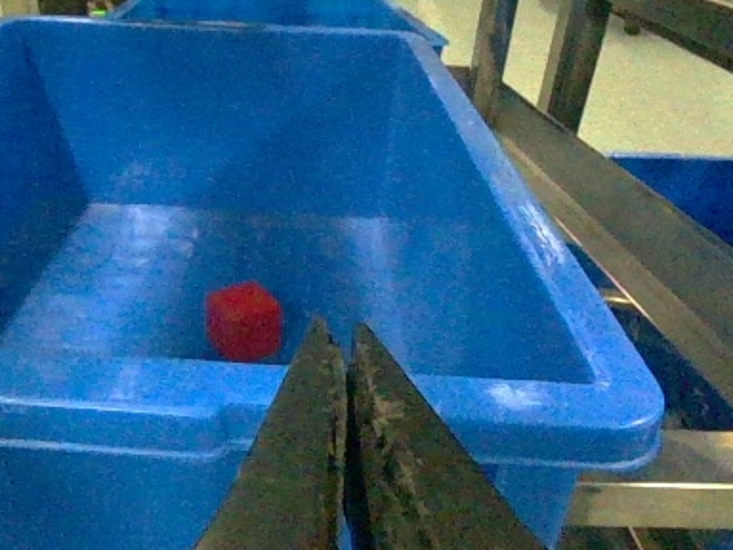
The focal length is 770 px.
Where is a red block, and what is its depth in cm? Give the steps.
Pixel: (241, 314)
Endpoints: (207, 321), (283, 321)
Apparent size = 283 - 207 = 76 px
Physical size ~ 4.8 cm
Distance from the camera = focal length * physical size / apparent size = 770 * 4.8 / 76 = 48.6 cm
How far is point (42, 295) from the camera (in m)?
0.561
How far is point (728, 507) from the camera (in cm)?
42.9
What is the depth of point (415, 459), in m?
0.074
